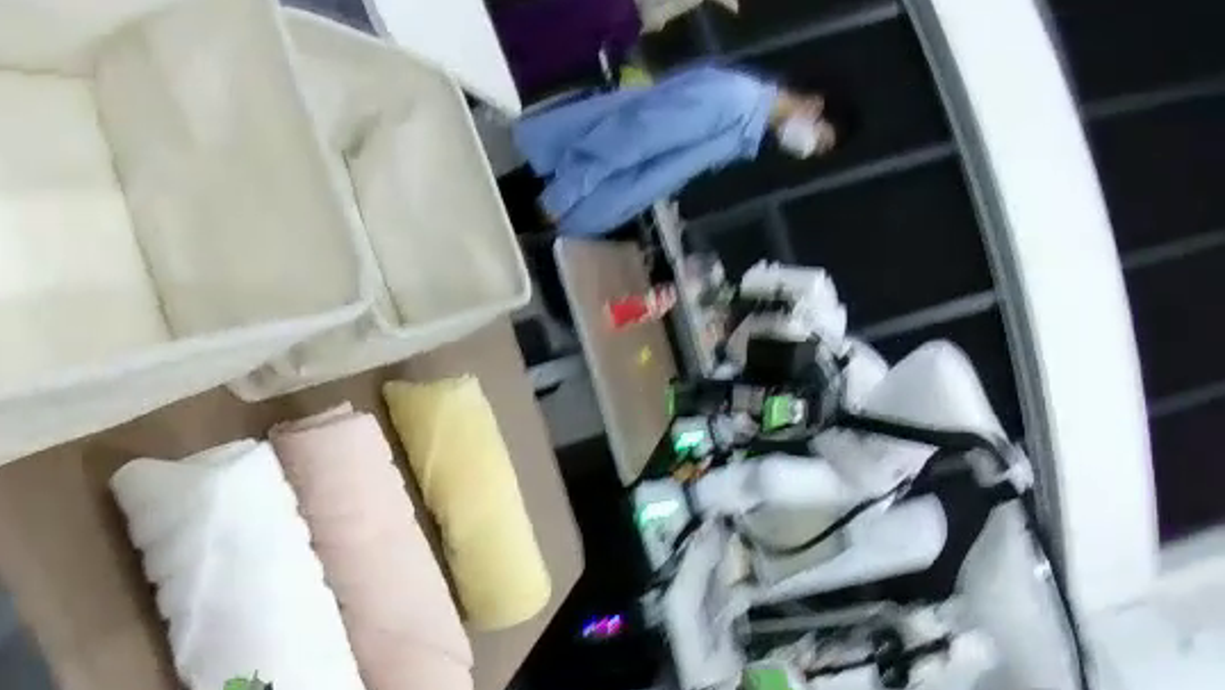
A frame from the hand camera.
the yellow towel @ (442, 417) physical width:
0.076 metres
the yellow towel @ (442, 417) maximum length:
0.211 metres
the yellow towel @ (442, 417) to the white towel @ (247, 600) dist:
0.303 metres
